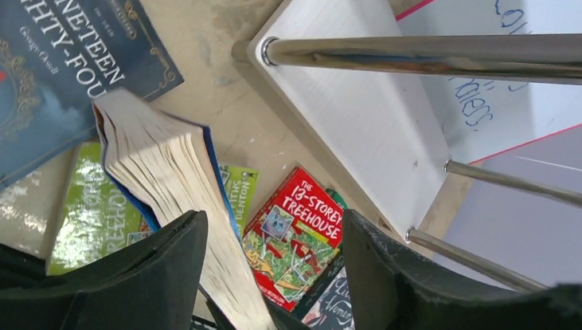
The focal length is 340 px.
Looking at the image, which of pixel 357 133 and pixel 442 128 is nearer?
pixel 357 133

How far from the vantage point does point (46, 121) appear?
0.260 meters

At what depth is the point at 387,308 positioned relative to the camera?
0.082 m

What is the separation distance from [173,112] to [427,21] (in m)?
0.368

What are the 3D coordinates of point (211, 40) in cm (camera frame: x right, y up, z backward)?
(-8.7, 13.6, -37.0)

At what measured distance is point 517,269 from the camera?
2.711 ft

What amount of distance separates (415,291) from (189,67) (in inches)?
13.80

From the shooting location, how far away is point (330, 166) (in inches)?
21.65

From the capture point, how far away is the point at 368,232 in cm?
11.1

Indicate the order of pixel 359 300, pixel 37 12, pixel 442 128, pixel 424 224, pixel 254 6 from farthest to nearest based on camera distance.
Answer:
pixel 424 224 → pixel 442 128 → pixel 254 6 → pixel 37 12 → pixel 359 300

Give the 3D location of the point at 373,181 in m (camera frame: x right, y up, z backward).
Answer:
(0.126, -0.025, -0.527)

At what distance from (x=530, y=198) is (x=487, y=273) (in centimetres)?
50.2

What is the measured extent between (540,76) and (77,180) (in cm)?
34.6

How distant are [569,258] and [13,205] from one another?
1029 millimetres

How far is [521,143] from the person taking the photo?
677 mm

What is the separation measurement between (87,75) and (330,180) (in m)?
0.379

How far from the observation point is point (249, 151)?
1.450 feet

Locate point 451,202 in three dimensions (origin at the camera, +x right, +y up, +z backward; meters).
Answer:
(0.428, -0.099, -0.911)

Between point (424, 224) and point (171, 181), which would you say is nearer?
point (171, 181)

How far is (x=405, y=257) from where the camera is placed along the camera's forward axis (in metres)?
0.092

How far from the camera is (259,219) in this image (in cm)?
46.4

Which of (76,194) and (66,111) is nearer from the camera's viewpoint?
(66,111)

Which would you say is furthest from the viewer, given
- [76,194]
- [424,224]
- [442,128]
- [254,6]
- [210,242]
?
[424,224]
